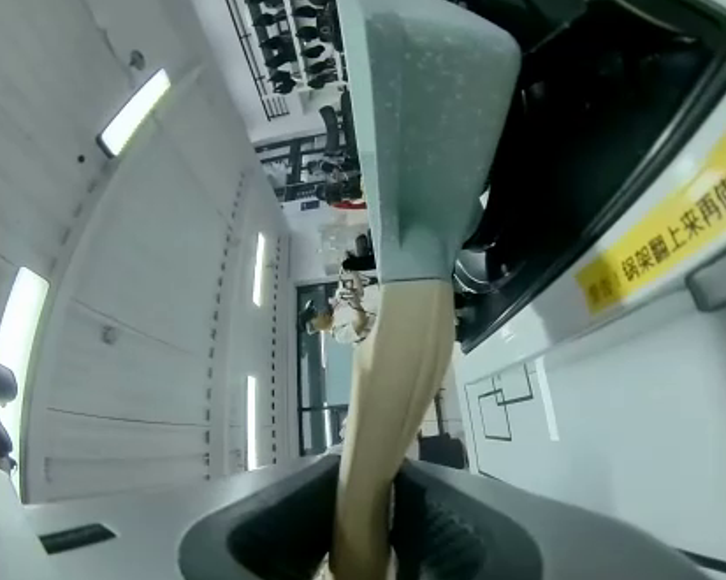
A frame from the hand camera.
Prompt: I need to know which of the spot at pixel (130, 422) and the spot at pixel (159, 155) is farther from the camera.
Response: the spot at pixel (159, 155)

Prompt: Estimate the camera's range to the spot at pixel (280, 454). Measure in metres.
Response: 3.58 meters

Prompt: Say whether the spot at pixel (236, 445) sits closer to the lens than the spot at pixel (329, 145) does. Write 1 for yes and 0 for no.
Response: 0

